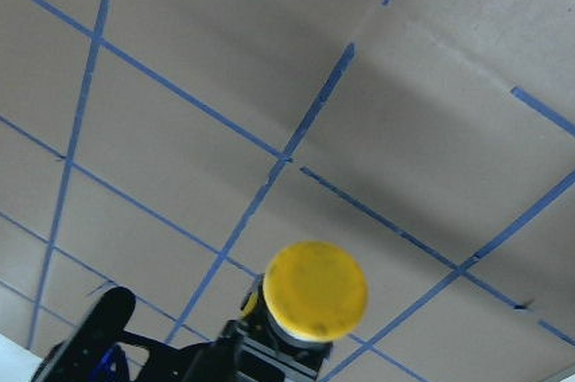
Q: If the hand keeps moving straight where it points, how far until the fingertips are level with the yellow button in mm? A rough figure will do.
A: 259mm
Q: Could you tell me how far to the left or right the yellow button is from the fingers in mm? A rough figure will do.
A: 46mm to the left
